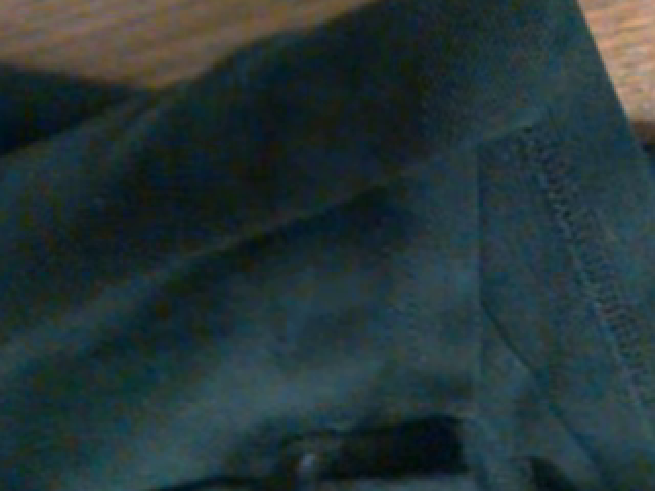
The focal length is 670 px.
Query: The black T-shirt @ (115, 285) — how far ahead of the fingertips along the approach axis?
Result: 6.2cm
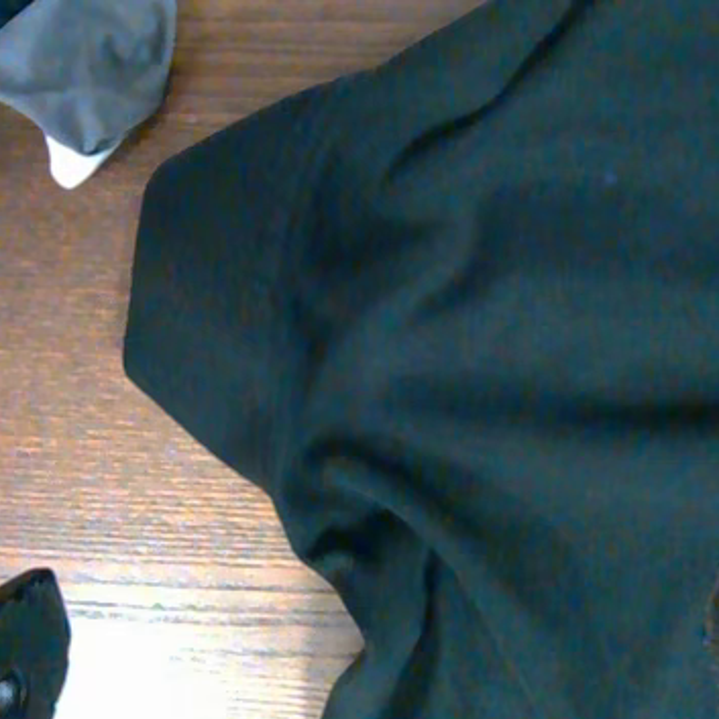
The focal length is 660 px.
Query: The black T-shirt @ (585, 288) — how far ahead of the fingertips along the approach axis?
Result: 12.1cm
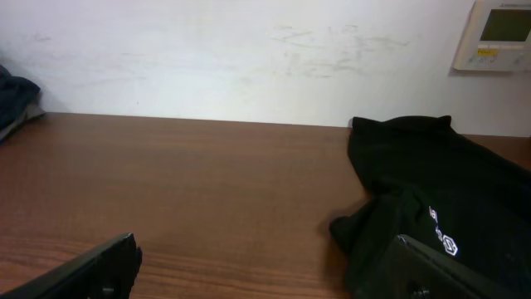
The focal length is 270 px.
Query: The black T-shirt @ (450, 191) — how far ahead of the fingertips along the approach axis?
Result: 25.8cm
